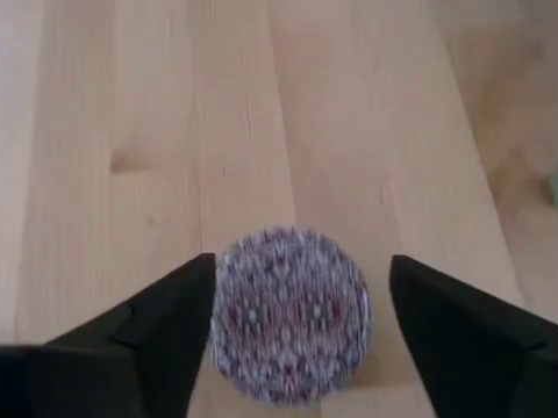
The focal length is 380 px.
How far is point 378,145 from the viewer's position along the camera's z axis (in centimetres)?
18.4

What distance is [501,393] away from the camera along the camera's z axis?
63 millimetres

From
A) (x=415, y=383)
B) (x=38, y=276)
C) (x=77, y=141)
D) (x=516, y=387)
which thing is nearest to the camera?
(x=516, y=387)

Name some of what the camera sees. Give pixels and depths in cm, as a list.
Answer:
- red speckled holder (291, 314): 12.1 cm

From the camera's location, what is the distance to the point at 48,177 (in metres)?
0.191

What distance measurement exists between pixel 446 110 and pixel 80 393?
193 millimetres

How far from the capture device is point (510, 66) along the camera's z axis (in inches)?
7.61

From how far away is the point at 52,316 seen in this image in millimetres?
168

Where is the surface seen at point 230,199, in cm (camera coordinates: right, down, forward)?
(-2.3, -0.5, 18.0)

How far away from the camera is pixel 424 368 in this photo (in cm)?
8.7

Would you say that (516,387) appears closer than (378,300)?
Yes

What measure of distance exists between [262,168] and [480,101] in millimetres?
114

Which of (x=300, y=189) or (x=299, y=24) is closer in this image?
(x=300, y=189)

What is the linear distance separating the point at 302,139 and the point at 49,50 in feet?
0.531

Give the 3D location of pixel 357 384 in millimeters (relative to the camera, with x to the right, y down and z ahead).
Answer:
(31, 71, 152)

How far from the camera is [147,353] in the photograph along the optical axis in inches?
2.44

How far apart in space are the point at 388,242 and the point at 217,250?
3.04 inches

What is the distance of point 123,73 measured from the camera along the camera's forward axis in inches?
8.22
